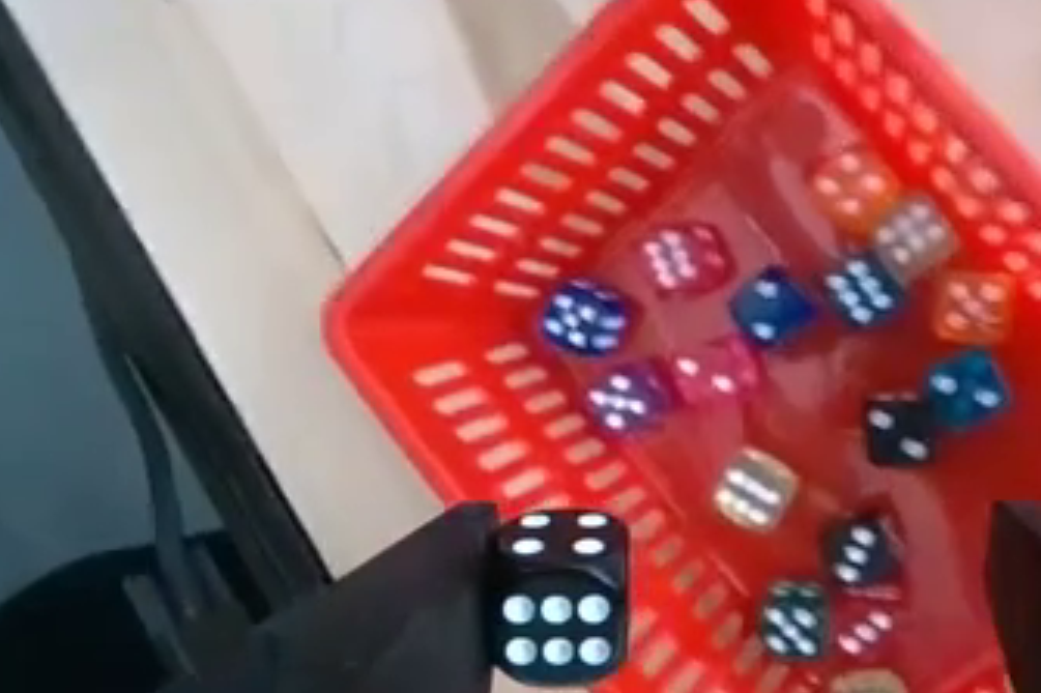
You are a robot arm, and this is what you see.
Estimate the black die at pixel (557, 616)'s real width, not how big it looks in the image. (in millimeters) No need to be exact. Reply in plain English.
In reality, the black die at pixel (557, 616) is 13 mm wide.
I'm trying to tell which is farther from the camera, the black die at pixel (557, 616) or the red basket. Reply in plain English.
Between the black die at pixel (557, 616) and the red basket, the object deeper in the scene is the red basket.
